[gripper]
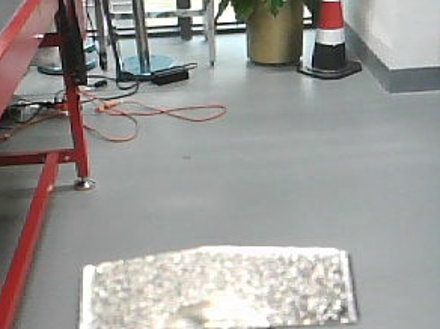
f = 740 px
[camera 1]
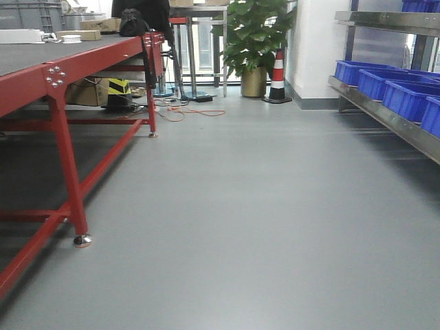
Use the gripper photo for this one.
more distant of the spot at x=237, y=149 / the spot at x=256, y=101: spot at x=256, y=101
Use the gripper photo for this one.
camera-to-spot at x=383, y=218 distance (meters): 2.3
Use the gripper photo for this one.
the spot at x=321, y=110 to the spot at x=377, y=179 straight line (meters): 0.7
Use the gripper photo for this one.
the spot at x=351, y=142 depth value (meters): 2.8
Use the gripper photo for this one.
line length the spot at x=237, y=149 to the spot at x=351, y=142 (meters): 0.4
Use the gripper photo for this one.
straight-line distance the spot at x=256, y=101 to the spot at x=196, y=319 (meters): 3.1
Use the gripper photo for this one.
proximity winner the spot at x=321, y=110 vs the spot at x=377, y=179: spot at x=377, y=179
